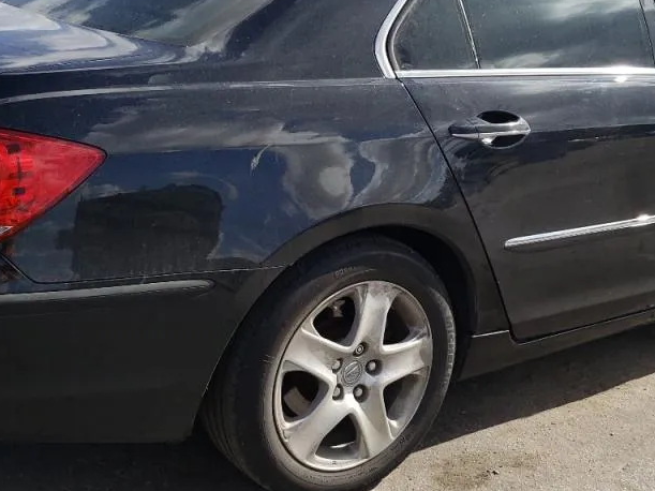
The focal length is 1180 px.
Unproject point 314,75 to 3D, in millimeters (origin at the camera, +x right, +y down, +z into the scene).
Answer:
(-34, -446, 3075)

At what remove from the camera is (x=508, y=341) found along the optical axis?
359 centimetres

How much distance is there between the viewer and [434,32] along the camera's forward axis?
11.0 ft

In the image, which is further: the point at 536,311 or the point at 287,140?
the point at 536,311

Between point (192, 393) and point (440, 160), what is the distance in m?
0.92

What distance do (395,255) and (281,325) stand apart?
1.27ft

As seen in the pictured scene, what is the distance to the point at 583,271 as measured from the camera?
3.66 meters

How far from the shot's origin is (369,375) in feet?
10.8

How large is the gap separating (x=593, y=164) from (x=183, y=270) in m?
1.41

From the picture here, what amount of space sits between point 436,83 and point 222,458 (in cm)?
128

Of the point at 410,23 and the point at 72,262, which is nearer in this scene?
the point at 72,262

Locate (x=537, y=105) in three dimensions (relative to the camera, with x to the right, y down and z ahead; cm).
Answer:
(62, -41, 345)

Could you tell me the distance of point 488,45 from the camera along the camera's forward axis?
136 inches

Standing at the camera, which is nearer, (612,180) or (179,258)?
(179,258)

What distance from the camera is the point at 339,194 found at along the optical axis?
2.99 m

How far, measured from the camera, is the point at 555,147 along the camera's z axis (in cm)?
347

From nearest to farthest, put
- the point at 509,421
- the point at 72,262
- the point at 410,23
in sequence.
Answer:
the point at 72,262 < the point at 410,23 < the point at 509,421

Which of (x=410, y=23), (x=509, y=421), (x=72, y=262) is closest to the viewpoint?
(x=72, y=262)

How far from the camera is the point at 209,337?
2.90 metres

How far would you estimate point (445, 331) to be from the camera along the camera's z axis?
3.38 meters

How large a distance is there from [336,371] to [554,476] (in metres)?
0.82

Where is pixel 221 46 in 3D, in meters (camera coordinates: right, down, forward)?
(-0.28, -0.52, 3.05)

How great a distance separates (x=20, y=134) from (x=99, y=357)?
55cm
